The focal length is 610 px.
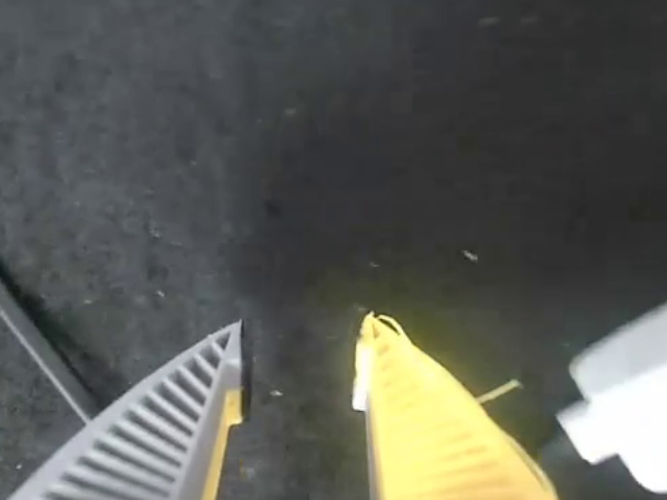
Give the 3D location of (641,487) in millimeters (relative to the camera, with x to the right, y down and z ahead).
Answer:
(74, 57, 151)

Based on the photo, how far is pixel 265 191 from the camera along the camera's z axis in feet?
0.408

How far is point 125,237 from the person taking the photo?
126 mm

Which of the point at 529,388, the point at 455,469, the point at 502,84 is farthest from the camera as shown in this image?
the point at 529,388

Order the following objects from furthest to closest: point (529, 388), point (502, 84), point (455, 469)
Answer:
point (529, 388) → point (502, 84) → point (455, 469)

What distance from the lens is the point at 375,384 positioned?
108 millimetres

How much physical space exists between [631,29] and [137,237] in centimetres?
10.4

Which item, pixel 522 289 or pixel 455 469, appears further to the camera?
pixel 522 289

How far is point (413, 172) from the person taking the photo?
0.410ft

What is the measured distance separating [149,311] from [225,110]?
0.046 metres

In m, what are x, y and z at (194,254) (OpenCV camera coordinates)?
(-0.029, 0.001, 0.128)

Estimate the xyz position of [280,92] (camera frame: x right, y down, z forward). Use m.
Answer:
(-0.010, -0.030, 0.119)

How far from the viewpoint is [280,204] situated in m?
0.126

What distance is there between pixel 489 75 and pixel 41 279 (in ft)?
0.327

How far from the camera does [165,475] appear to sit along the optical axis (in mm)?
85

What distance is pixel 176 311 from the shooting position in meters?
0.131

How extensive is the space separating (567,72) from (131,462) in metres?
0.104

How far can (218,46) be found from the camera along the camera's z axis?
0.379ft

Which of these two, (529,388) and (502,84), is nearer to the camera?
(502,84)

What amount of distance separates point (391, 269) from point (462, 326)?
21 millimetres

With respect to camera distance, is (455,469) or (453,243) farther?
(453,243)

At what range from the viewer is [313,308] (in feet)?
0.436

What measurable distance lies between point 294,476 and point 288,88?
0.292 ft
